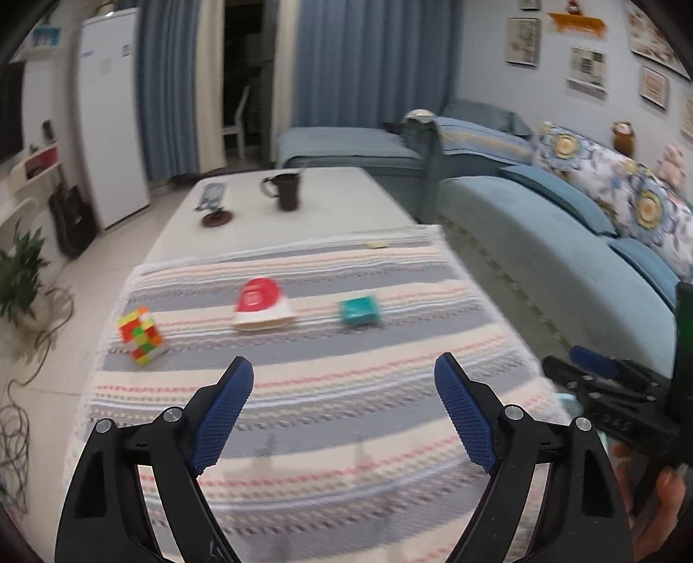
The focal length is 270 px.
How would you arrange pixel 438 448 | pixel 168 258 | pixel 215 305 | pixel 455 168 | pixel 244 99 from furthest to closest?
1. pixel 244 99
2. pixel 455 168
3. pixel 168 258
4. pixel 215 305
5. pixel 438 448

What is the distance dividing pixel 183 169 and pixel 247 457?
2.287 m

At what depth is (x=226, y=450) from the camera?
0.766 ft

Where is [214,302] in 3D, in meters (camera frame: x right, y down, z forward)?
(-0.220, 0.035, 0.413)

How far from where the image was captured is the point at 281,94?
1730 millimetres

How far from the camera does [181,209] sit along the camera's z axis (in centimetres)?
72.9

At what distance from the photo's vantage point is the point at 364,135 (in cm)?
161.8

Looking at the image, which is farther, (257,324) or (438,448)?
(257,324)

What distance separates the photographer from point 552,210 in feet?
2.766

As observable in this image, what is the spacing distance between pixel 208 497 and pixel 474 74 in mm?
2815

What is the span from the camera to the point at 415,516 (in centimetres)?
18.8

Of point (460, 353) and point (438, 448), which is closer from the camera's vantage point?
point (438, 448)

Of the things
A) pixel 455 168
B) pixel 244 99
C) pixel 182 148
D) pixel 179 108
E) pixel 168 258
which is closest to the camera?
pixel 168 258

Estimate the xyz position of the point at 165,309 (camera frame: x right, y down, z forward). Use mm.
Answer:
(-312, 46, 389)

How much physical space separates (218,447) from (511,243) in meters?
0.996

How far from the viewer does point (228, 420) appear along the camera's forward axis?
84mm

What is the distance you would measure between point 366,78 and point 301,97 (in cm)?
56.5

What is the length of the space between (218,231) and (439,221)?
1013 mm

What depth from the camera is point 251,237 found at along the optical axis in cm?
59.3

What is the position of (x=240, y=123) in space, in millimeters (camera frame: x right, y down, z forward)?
(-1207, -1817, 2549)

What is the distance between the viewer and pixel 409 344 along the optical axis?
1.222 ft

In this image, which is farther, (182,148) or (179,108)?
(182,148)

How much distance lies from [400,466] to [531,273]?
78.7 centimetres
